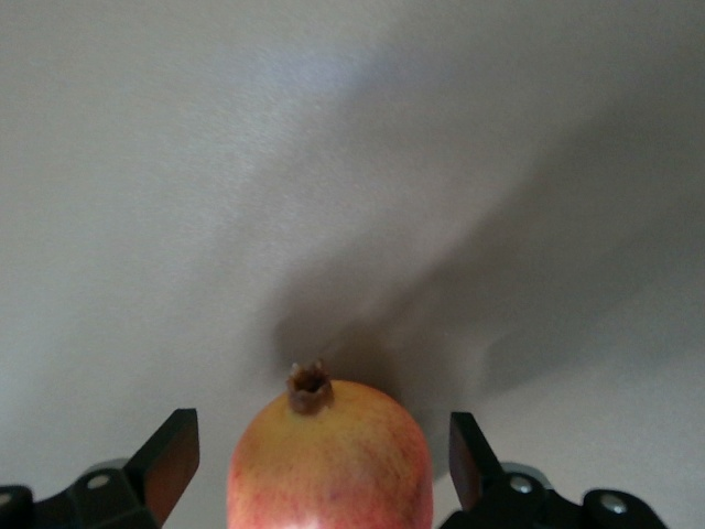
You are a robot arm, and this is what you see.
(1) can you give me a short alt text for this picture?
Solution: pomegranate between two black gripper jaws
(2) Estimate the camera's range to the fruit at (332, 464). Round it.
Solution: 0.13 meters
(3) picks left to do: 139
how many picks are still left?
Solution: there are 139 picks left.
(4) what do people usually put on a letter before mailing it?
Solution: a postage stamp
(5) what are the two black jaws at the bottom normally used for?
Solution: they're used for gripping and picking things up.
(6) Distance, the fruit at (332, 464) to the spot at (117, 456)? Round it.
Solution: 0.15 meters
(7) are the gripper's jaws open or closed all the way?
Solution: they're open, with a gap between them.
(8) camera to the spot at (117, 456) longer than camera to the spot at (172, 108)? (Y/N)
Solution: Y
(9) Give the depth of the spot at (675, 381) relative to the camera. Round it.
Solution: 0.16 meters
